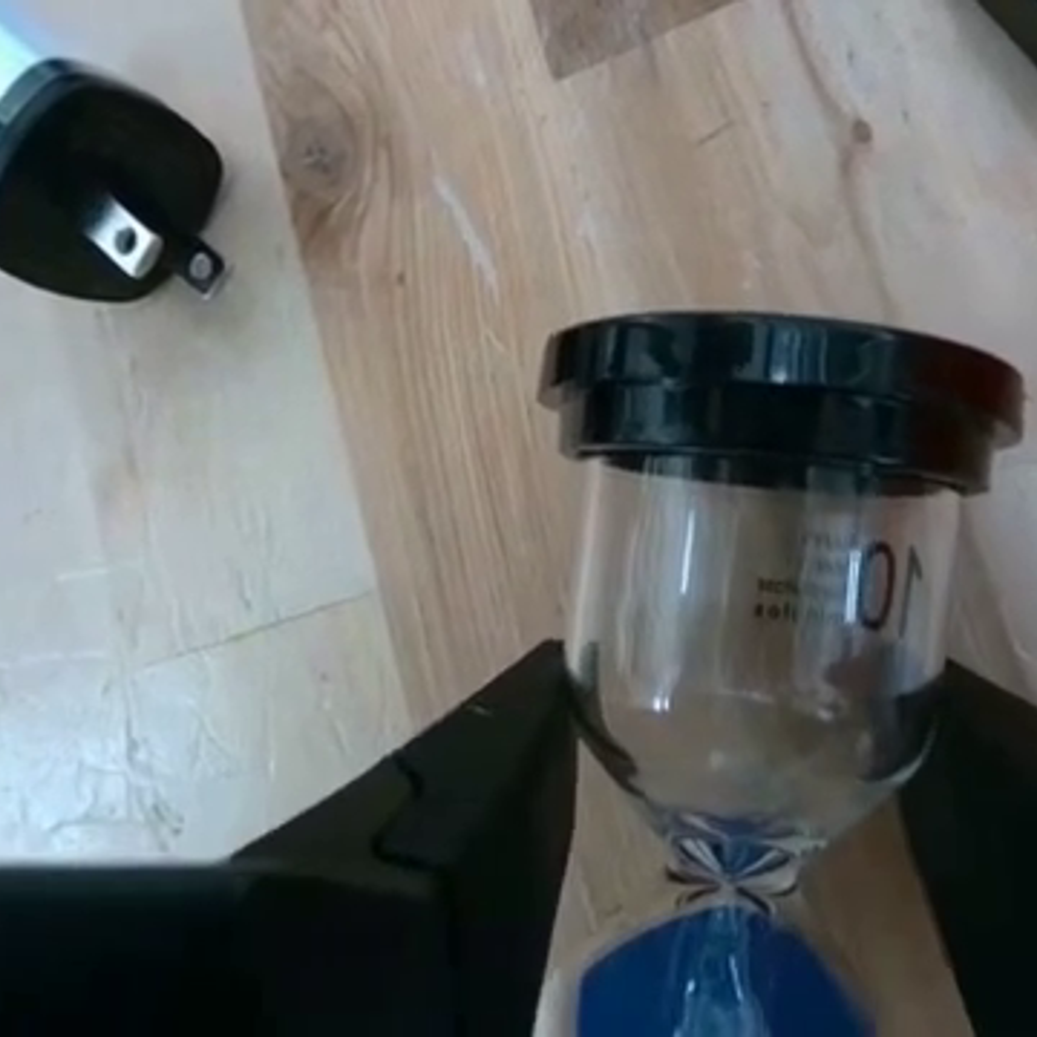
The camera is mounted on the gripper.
Query: Quick one: depth of the small hourglass at pixel column 790, row 436? I need it in centimeters. A rough figure will do. Answer in a sentence.
Result: From the look of it, the small hourglass at pixel column 790, row 436 is 8 centimetres from the camera.
Query: How long is the black cap at pixel column 764, row 387 at its longest point? I need it in centimeters. A rough figure will do. Answer in a sentence.
Result: The maximum extent of the black cap at pixel column 764, row 387 is roughly 4 centimetres.
Query: Estimate the camera's range to the black cap at pixel column 764, row 387. I need it in centimeters. A rough figure will do. Answer in a sentence.
Result: The scene depth at the black cap at pixel column 764, row 387 is 8 centimetres.
